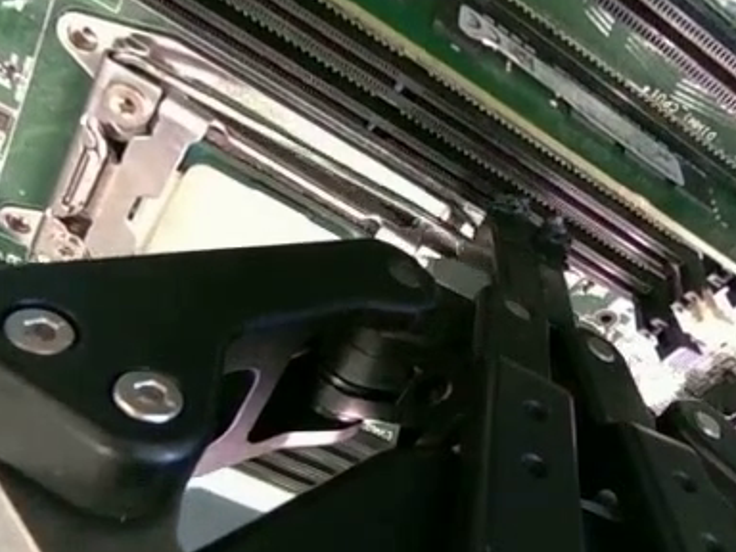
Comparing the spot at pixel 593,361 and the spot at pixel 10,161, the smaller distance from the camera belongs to the spot at pixel 593,361.
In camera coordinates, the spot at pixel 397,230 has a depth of 164 millimeters.
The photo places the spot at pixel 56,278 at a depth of 84 millimeters.
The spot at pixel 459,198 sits 160 millimeters from the camera.
